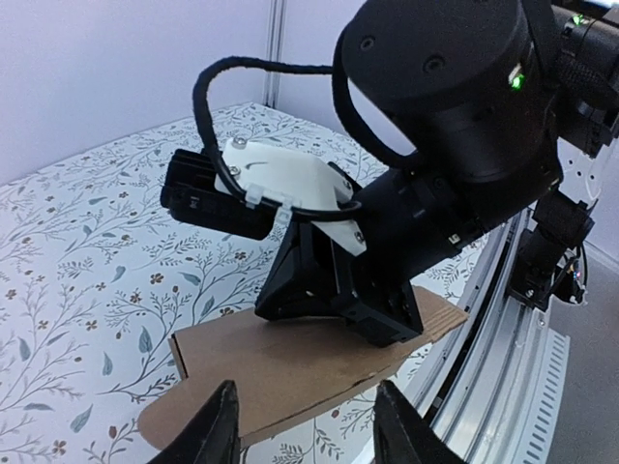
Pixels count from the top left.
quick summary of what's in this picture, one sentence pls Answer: A black robot arm has its gripper on a flat brown piece lying on a table with a floral-patterned cover, with another gripper's fingertips at the bottom edge.
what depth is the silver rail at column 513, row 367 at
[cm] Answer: 29.3cm from the camera.
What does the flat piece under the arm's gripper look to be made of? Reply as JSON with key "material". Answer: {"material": "cardboard"}
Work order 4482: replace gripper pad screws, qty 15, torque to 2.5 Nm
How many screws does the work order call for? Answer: 15 screws
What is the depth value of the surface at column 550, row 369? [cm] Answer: That's 28.7cm.
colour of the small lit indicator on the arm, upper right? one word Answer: Green
